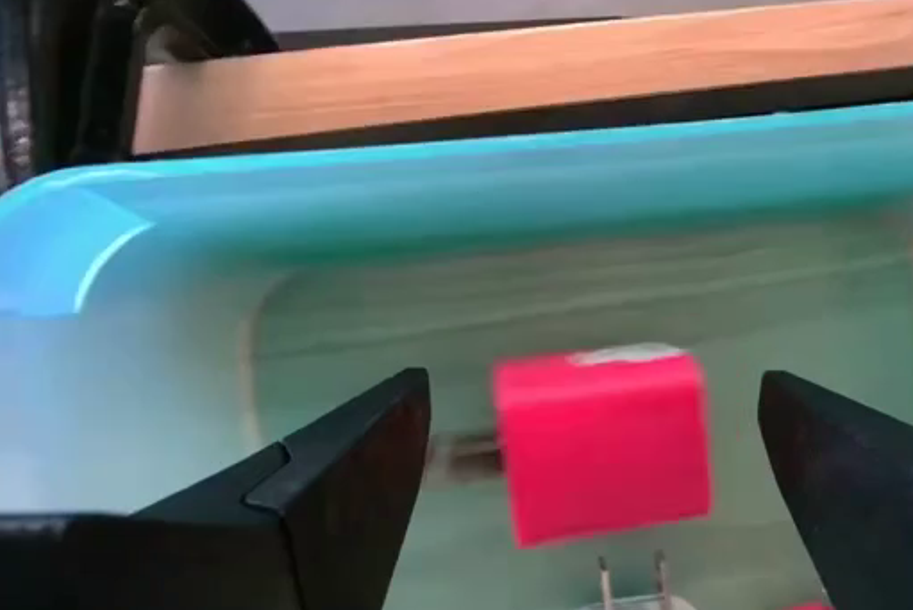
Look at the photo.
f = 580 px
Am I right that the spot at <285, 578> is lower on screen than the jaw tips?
yes
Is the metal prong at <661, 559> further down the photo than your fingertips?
yes
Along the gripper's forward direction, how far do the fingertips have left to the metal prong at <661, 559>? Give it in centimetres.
about 1.4 cm
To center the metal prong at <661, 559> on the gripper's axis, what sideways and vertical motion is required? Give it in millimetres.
right 20 mm / down 51 mm
